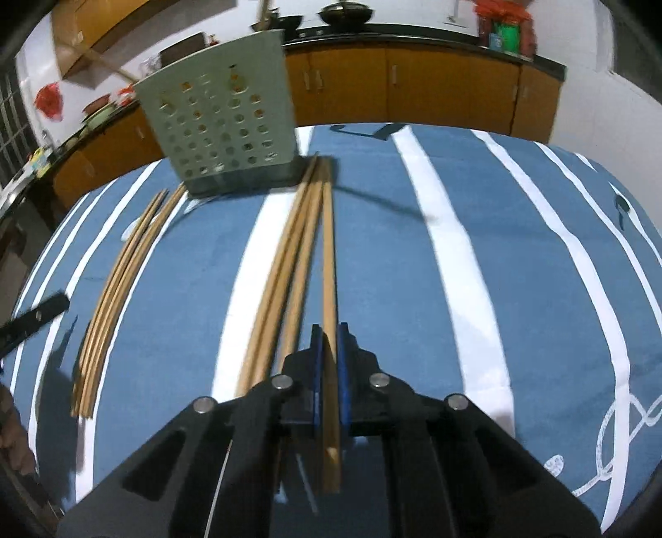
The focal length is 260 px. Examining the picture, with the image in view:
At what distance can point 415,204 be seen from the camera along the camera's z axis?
19.2cm

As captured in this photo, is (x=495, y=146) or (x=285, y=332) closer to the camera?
(x=285, y=332)

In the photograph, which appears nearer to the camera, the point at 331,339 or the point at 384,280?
the point at 331,339

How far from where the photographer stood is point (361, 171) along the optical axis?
22.8 cm

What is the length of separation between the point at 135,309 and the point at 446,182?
289 millimetres

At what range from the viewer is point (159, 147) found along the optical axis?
1.25m

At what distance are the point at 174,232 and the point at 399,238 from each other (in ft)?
0.65

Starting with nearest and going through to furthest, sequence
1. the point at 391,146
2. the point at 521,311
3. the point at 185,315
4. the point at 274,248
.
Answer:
the point at 521,311, the point at 185,315, the point at 274,248, the point at 391,146

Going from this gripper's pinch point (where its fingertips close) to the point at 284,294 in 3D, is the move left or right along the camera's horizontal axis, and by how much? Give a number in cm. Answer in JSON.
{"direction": "left", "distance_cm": 2.7}

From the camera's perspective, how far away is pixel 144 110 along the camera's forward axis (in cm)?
14.8

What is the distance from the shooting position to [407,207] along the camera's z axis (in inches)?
7.48

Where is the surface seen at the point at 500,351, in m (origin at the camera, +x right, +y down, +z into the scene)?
(0.094, 0.045, 0.112)

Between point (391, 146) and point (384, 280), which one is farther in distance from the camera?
point (391, 146)

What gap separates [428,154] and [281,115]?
0.535 ft

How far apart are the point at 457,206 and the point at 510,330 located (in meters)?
0.11

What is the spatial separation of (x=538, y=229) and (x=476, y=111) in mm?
1393

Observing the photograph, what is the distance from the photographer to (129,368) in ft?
0.41

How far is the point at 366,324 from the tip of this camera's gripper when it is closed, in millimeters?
21

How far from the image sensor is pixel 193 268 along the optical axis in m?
0.17

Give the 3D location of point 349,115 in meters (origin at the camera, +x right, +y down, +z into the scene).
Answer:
(0.108, -0.825, 1.180)

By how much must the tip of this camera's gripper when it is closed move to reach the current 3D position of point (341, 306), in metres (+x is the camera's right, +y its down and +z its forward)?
(0.006, -0.016, 0.013)

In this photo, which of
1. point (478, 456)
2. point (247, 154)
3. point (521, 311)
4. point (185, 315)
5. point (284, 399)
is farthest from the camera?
point (247, 154)

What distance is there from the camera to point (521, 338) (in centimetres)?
11.3

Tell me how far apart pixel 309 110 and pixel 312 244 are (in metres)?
1.29

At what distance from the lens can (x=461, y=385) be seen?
4.15 inches

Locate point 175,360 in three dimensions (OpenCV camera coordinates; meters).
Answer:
(-0.095, 0.056, 0.129)

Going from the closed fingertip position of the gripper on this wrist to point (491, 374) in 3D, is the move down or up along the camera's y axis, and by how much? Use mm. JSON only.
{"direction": "down", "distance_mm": 18}
